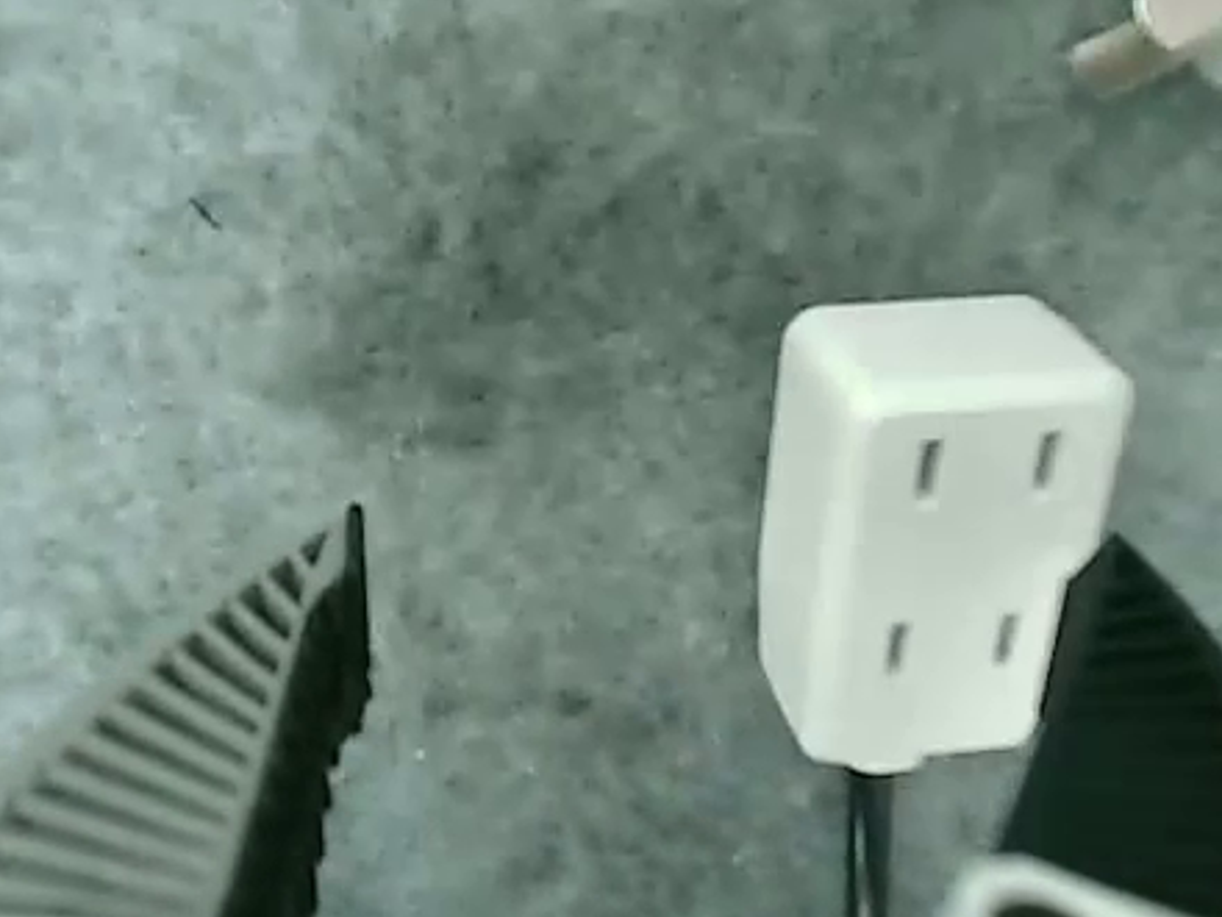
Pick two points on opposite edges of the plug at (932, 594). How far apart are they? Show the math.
Actual span ≈ 5.0 cm
Endpoints: (914, 764), (964, 297)
Apparent span = √((964 - 914)² + (764 - 297)²) = 470 px
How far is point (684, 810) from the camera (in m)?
0.16
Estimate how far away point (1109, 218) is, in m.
0.14
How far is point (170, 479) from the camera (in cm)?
13.9
